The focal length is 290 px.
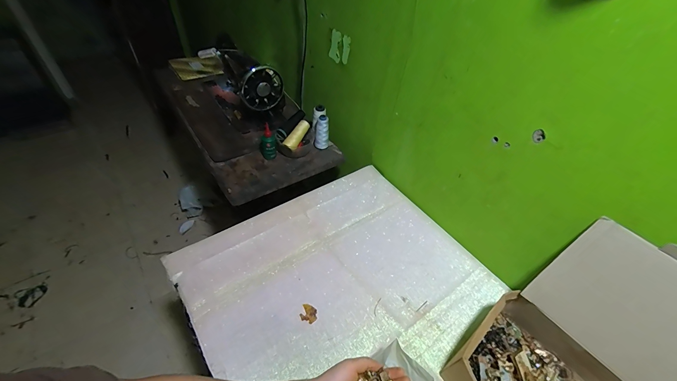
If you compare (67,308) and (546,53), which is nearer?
(546,53)

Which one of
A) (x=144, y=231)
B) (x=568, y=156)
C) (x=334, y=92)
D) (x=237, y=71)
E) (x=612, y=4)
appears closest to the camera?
(x=612, y=4)

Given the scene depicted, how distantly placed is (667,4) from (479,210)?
0.430 m

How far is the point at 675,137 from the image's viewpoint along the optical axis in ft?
1.243

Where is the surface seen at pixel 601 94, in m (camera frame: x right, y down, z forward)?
(0.372, -0.136, 0.413)

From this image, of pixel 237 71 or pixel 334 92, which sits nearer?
pixel 334 92

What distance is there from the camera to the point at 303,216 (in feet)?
2.496

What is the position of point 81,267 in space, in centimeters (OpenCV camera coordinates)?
(-119.0, 35.5, 135.1)

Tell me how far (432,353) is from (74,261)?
5.296 feet

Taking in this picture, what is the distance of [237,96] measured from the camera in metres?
1.042

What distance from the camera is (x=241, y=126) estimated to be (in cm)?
98.0

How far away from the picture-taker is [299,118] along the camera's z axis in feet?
3.025

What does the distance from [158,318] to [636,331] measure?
1486mm

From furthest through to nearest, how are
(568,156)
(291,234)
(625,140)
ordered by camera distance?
(291,234), (568,156), (625,140)

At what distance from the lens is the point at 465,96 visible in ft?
1.925

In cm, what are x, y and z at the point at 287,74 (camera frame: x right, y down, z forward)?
(-21.3, -49.0, 122.9)

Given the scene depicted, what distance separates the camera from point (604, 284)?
1.548ft

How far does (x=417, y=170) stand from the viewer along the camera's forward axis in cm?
78.0

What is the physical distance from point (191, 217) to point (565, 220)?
5.267 ft

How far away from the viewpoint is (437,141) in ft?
2.240

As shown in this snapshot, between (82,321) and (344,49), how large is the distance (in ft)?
4.771

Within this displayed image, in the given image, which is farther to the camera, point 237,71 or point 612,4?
point 237,71

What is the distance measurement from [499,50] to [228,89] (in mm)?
942
